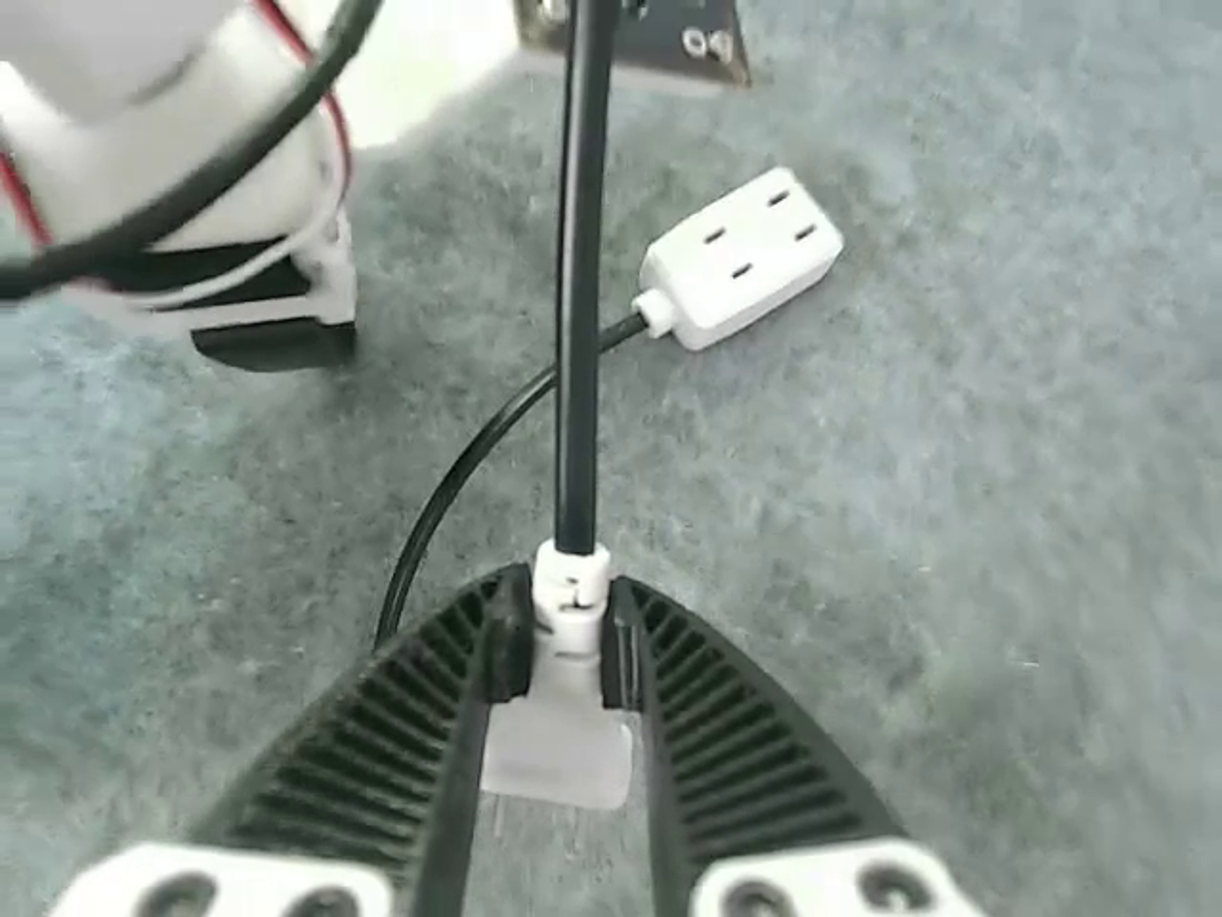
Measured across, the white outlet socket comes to 1.2 inches.
